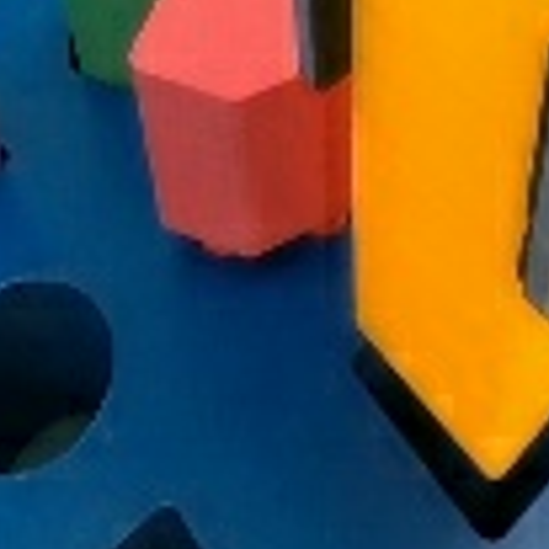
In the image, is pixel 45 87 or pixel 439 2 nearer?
pixel 439 2

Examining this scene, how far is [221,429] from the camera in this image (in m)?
0.20

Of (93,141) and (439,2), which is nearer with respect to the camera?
(439,2)

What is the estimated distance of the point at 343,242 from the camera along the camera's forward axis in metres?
0.23

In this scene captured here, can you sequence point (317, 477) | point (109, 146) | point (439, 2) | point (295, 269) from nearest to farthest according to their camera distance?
point (439, 2), point (317, 477), point (295, 269), point (109, 146)

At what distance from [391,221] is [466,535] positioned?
0.194ft

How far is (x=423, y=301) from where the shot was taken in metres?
0.17

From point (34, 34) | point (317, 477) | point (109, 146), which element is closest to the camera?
point (317, 477)

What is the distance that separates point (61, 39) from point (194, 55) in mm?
98

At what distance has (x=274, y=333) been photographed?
0.707 feet

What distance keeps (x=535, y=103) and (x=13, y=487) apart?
0.14 meters

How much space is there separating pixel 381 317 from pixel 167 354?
0.06 metres

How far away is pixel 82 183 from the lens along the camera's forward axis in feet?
0.80

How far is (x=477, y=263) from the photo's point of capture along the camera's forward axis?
0.499 ft

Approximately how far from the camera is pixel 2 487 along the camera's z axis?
0.20 m

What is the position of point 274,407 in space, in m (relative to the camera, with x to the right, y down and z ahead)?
(0.000, 0.024, 0.205)

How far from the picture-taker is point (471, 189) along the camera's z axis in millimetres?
144

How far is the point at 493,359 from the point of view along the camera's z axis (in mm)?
161

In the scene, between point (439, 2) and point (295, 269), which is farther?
point (295, 269)

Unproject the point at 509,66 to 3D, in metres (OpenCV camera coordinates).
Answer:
(0.036, -0.024, 0.124)

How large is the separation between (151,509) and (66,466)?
0.02m

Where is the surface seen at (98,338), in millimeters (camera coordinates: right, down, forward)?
(-47, 13, 236)

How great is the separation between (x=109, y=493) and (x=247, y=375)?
38mm
